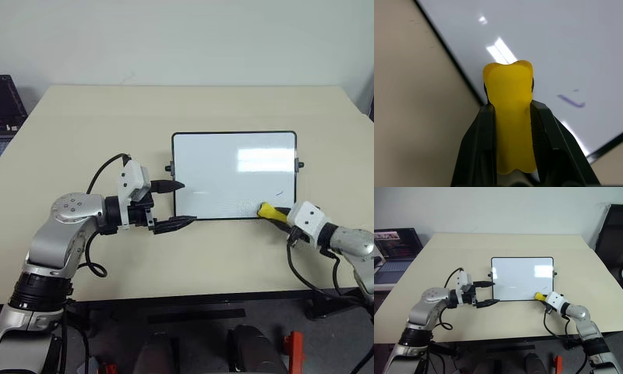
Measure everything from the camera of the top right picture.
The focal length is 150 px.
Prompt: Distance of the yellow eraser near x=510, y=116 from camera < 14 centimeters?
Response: yes

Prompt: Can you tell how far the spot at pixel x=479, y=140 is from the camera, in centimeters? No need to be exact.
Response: roughly 6 centimeters

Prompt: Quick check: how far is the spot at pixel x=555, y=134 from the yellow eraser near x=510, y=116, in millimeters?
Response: roughly 31 millimeters

